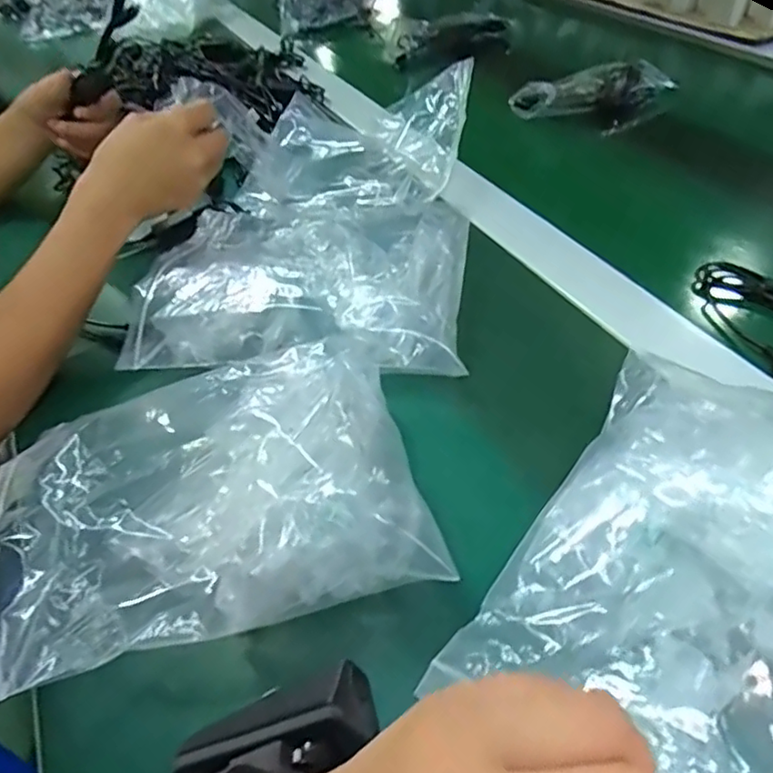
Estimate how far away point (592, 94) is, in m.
0.686
